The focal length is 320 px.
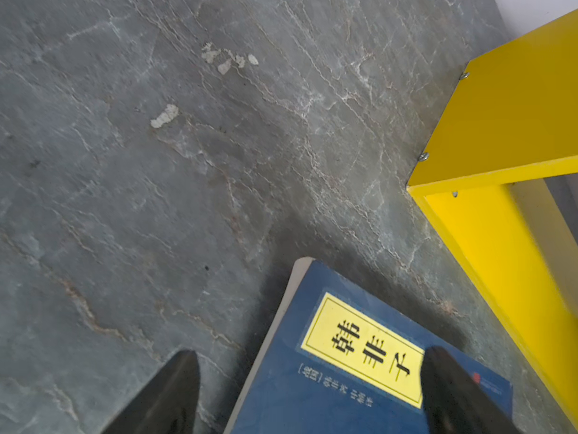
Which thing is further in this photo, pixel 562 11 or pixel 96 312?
pixel 562 11

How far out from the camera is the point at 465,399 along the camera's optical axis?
0.07 meters

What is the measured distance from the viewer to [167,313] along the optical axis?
169mm

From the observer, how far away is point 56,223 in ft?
0.48

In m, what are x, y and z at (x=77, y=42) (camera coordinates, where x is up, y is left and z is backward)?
(0.080, 0.103, -0.154)

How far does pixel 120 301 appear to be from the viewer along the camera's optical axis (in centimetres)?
15.9

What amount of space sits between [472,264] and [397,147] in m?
0.13

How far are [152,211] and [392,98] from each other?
8.54 inches

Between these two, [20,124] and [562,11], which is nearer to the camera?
[20,124]

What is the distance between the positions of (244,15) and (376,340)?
0.684ft

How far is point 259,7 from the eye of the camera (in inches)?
8.20

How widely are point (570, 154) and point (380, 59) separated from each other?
0.519ft

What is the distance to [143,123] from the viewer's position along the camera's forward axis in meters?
0.17

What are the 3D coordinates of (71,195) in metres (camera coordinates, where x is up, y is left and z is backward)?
(0.010, 0.099, -0.151)

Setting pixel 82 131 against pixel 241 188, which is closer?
pixel 82 131

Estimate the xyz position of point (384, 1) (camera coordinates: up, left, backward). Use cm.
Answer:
(18.9, -9.0, -27.8)

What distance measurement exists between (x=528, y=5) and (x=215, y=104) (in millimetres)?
494

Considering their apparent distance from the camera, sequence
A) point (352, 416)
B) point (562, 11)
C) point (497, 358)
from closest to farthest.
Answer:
point (352, 416) < point (497, 358) < point (562, 11)

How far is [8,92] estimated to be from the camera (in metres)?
0.14

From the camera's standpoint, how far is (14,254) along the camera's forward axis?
0.14 meters

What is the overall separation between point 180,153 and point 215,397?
0.12 m

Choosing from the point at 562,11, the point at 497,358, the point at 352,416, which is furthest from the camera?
the point at 562,11

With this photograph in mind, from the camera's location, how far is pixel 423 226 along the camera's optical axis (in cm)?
28.2
